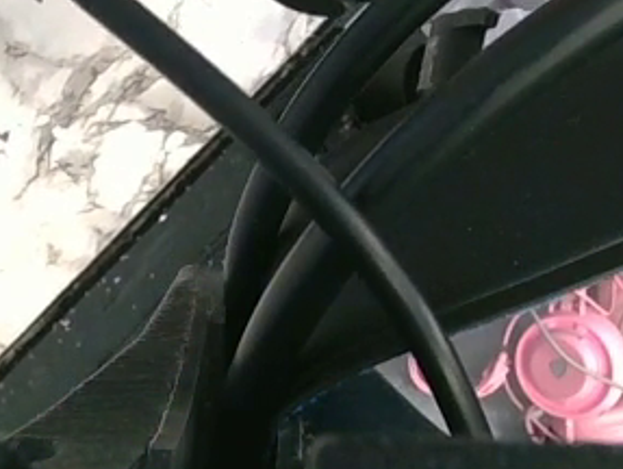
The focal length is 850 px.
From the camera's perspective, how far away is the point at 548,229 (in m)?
0.09

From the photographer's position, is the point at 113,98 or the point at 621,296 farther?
the point at 621,296

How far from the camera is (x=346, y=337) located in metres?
0.09

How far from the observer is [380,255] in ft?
0.28

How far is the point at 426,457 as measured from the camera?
35mm

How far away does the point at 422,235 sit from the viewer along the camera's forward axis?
9.2 cm

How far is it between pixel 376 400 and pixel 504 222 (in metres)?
0.02

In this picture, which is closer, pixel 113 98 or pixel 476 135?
pixel 476 135

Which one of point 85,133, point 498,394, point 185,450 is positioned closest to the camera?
point 185,450

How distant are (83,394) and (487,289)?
0.04 metres

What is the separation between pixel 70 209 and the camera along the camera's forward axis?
1.606 feet

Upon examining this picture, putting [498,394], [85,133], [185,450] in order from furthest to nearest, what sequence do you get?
[498,394] > [85,133] > [185,450]

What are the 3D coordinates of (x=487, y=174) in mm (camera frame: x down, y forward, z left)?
(-7, 92, -19)

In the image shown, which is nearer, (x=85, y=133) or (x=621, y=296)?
(x=85, y=133)

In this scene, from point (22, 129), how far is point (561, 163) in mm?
418

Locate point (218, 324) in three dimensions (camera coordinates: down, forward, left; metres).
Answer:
(0.011, 0.110, 0.012)

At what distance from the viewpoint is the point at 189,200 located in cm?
54.6

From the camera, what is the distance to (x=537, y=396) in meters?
0.79

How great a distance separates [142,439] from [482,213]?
4.1 centimetres

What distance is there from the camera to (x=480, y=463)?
0.04m

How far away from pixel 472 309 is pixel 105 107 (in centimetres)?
43.8

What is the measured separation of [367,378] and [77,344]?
0.43 meters

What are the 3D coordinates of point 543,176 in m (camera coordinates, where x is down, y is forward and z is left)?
(-0.006, 0.090, -0.024)
